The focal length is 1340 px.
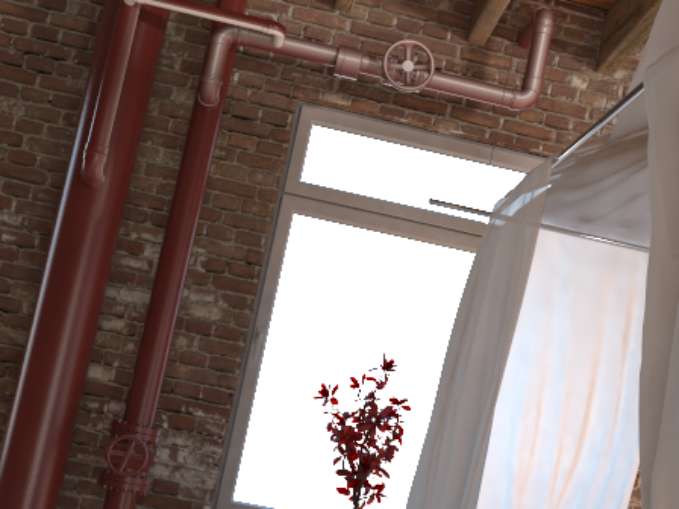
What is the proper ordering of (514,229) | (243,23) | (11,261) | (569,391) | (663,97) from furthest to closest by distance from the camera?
(11,261) → (243,23) → (569,391) → (514,229) → (663,97)

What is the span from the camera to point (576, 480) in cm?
427

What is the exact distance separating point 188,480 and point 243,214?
1.13 metres

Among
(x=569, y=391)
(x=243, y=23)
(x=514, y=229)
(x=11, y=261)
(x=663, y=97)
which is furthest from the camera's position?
(x=11, y=261)

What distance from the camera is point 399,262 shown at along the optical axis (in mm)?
5764

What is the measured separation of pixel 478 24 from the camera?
18.5 feet

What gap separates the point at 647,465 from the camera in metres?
2.41

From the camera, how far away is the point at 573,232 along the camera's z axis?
4.40 m

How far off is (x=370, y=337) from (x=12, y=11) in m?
2.00

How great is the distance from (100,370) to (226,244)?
73cm

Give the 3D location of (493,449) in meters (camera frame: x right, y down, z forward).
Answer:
(0.51, 0.64, 4.32)

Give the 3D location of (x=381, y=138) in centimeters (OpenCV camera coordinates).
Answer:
(18, -50, 583)

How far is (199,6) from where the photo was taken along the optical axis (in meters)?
5.17

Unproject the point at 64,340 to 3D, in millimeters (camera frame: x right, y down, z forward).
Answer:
(-1051, 332, 5189)

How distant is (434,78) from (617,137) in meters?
1.83

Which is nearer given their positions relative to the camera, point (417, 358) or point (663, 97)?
point (663, 97)

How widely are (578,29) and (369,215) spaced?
1.24 m

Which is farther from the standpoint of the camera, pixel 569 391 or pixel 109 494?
pixel 109 494

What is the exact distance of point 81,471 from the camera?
17.8 feet

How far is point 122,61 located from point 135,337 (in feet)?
3.67

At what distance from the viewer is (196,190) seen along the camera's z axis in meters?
5.39

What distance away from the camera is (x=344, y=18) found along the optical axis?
581cm

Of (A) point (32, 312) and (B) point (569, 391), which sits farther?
(A) point (32, 312)
